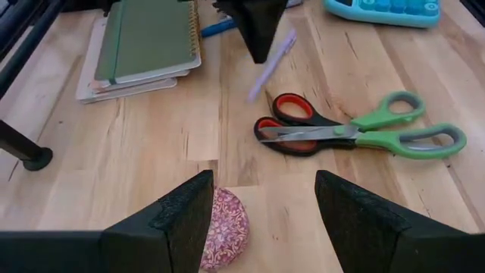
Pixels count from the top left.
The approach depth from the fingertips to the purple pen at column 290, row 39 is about 28.2cm.
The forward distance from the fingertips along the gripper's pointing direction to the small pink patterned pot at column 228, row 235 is 4.7cm.
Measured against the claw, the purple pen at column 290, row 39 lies right.
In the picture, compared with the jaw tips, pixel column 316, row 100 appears higher.
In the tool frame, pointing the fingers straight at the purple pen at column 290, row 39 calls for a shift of 5.5cm right and 7.0cm up.
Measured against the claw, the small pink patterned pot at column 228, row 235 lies left.
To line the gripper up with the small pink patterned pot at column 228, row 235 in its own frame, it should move 2.2cm left and 7.1cm down.
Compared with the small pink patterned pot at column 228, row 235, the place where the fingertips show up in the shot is higher.
